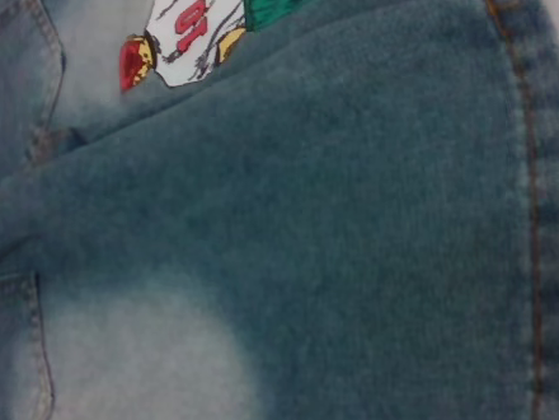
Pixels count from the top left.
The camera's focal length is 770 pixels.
Operator: Depth reading at the spot at 286,281 (centimeters)? Number only.
Robot: 26.7
Operator: Need depth of the spot at 465,46 from the camera. In centimeters, please. Number only.
Robot: 22.7
Operator: Find the distance between the spot at 386,363 and the spot at 384,251. In centimeters, please. Number only.
Robot: 3.5
